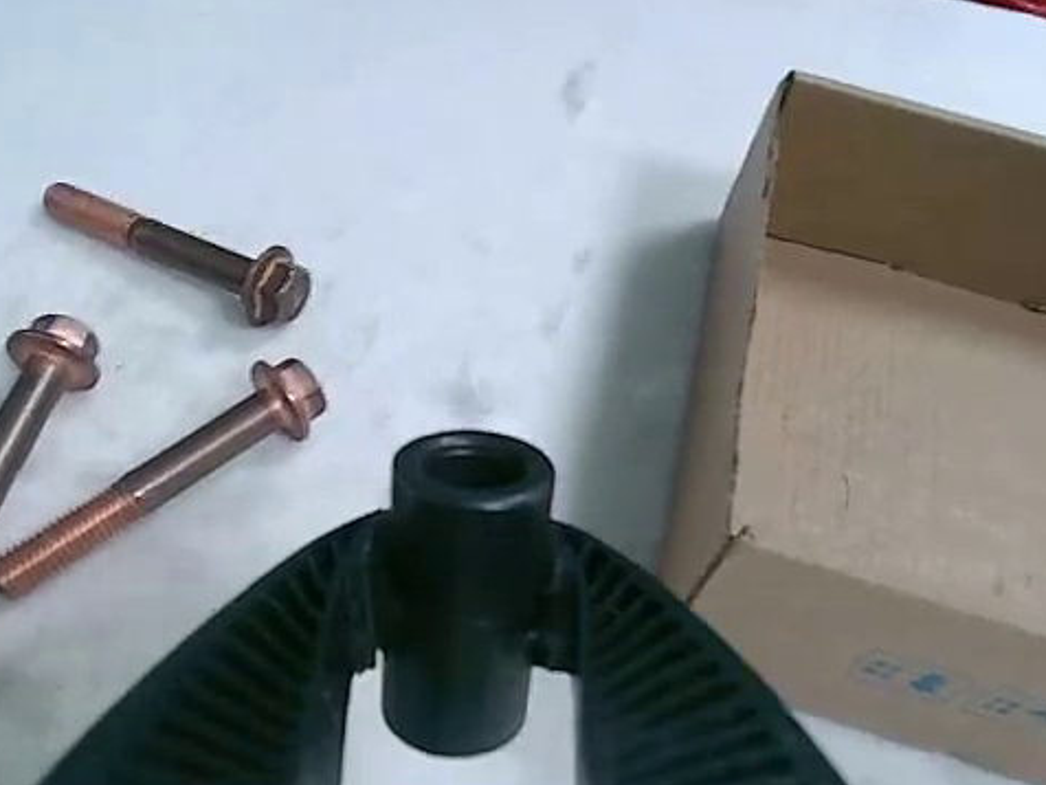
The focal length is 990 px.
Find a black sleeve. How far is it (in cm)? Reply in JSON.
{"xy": [460, 665], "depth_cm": 12.1}
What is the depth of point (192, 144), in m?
0.272
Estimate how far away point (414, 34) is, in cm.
31.7
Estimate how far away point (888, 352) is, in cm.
25.6
